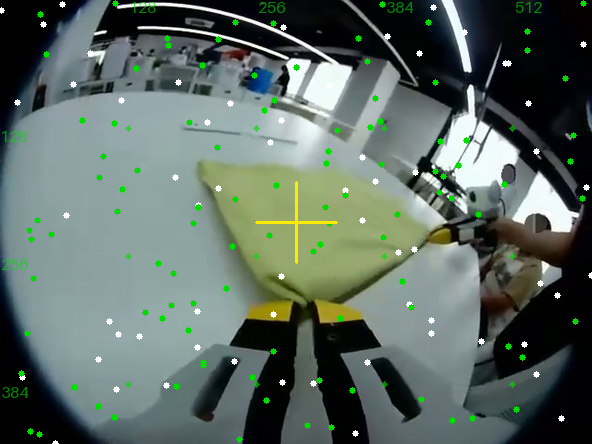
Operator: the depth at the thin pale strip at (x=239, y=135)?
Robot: 381 mm
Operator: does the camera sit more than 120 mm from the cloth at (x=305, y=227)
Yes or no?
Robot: yes
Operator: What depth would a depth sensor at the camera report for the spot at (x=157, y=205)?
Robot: 145 mm
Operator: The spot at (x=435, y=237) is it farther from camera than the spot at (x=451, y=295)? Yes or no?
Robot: yes
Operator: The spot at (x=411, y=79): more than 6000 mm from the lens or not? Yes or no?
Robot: no
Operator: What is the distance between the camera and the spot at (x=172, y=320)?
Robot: 87 mm
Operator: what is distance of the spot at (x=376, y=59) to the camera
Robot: 2919 mm
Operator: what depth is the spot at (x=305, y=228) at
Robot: 199 mm
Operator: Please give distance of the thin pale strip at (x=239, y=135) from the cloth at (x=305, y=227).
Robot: 297 mm
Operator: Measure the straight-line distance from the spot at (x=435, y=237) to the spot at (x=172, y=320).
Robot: 400 mm
